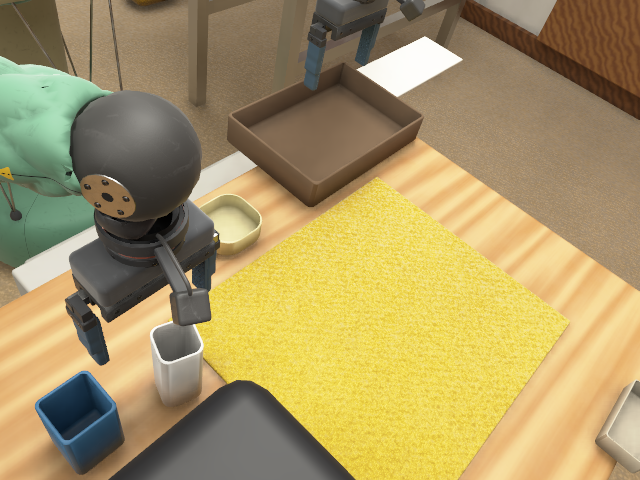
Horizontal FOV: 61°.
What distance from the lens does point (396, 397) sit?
2.369 feet

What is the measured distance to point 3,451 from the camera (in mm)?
600

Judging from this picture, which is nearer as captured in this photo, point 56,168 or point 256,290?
point 56,168

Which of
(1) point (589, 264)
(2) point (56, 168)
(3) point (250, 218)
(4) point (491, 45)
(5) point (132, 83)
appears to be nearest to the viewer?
(2) point (56, 168)

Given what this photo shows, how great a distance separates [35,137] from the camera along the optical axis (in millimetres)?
331

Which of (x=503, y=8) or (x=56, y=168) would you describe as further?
(x=503, y=8)

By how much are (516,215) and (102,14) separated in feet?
7.405

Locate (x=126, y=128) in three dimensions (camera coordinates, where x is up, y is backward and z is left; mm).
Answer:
(68, -331, 118)

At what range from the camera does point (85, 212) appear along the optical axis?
1488 mm

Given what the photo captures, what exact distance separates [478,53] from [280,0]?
110.1 cm

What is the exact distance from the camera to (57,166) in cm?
33.8

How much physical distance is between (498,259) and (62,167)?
2.482ft

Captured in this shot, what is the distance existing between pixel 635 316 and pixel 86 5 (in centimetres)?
259.3

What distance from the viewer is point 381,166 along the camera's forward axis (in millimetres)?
1028

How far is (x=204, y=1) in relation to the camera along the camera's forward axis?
1.885 m

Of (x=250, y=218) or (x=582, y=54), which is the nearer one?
(x=250, y=218)

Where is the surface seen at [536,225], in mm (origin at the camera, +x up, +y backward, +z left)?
(27, -1001, -401)

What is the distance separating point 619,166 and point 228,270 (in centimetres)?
228.2

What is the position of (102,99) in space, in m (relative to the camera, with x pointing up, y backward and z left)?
(0.090, -0.347, 0.140)

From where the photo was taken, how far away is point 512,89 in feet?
8.993

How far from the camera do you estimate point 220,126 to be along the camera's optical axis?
2.149 m

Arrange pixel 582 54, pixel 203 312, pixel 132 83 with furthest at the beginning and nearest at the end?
pixel 582 54 → pixel 132 83 → pixel 203 312

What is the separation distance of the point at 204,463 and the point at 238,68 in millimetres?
2229
